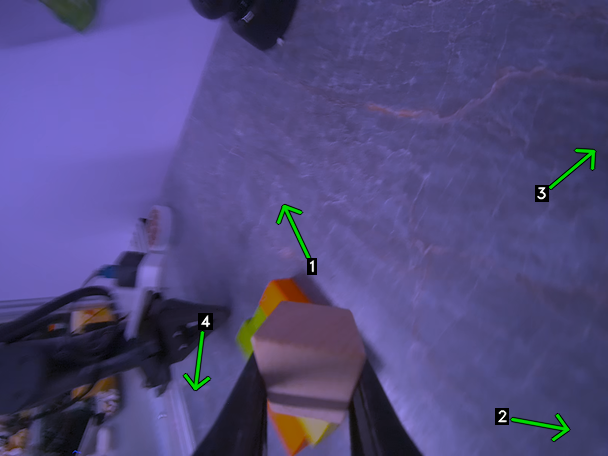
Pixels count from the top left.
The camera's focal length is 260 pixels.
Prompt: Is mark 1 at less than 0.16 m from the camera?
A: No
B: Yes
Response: A

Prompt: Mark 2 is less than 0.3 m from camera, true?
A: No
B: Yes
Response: B

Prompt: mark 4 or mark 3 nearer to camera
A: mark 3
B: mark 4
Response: A

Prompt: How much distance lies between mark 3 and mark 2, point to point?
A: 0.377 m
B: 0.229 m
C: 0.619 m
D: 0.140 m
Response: D

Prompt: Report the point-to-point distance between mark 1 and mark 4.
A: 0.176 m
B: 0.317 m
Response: B

